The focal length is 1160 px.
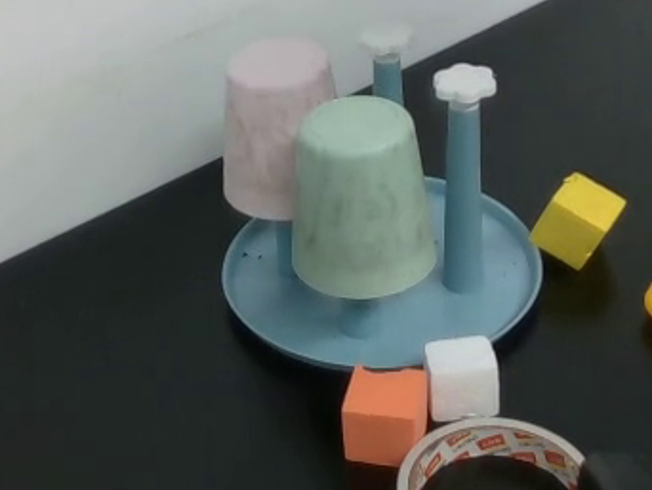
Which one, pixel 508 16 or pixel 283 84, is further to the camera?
pixel 508 16

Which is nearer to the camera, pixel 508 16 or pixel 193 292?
pixel 193 292

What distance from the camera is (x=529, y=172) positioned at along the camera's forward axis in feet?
2.74

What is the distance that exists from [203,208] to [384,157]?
0.25 m

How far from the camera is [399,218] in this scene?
0.60 m

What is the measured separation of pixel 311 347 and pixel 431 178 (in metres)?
0.19

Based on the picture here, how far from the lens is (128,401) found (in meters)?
0.64

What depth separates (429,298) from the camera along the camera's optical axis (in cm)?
70.9

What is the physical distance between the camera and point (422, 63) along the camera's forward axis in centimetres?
98.3

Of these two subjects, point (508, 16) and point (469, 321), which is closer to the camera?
point (469, 321)

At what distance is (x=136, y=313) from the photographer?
70.8 cm

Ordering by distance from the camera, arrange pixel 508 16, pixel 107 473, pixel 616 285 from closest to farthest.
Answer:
1. pixel 107 473
2. pixel 616 285
3. pixel 508 16

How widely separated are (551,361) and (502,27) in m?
0.45

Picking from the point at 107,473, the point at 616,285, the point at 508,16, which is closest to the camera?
the point at 107,473

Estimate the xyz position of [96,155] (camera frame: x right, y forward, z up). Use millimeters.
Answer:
(-157, 784, 62)

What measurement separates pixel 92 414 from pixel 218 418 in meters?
0.07

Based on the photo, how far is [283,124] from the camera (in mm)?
652

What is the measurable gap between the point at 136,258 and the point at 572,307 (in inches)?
10.90

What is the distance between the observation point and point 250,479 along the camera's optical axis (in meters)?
0.59

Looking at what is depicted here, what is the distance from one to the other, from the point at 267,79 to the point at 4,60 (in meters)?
0.17

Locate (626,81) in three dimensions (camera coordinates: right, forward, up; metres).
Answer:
(0.233, 0.938, 0.129)

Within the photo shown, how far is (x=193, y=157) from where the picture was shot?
84.9 centimetres

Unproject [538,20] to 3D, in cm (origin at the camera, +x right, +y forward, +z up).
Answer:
(18.5, 104.1, 19.8)
